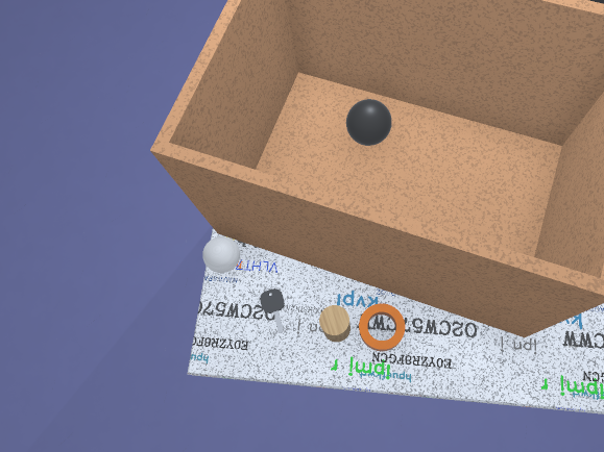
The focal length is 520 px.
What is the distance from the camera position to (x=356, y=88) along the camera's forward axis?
0.70 metres

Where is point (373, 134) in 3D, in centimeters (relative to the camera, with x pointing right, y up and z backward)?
(8.7, 11.0, -62.8)

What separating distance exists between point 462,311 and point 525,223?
14.1 cm

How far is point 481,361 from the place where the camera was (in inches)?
22.45

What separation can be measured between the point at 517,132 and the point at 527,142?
0.02 metres

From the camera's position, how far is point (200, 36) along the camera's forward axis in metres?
1.73

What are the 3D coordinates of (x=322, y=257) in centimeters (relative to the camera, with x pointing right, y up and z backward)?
(2.4, -3.5, -57.2)

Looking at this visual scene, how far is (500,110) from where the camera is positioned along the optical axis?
62.5 cm

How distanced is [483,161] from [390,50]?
180 mm

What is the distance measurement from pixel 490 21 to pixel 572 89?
0.405ft

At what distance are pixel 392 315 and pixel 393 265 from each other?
0.10 metres

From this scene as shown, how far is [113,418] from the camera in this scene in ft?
4.46

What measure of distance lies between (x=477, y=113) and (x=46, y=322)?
128.9cm

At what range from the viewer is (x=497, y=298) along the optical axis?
1.552ft

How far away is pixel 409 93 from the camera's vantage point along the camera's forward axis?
66.3cm

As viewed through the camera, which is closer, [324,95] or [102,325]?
[324,95]

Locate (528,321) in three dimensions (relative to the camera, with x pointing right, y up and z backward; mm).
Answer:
(224, -94, -505)

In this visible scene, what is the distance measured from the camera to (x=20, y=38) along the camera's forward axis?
180.5 centimetres

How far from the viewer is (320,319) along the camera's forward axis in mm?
546
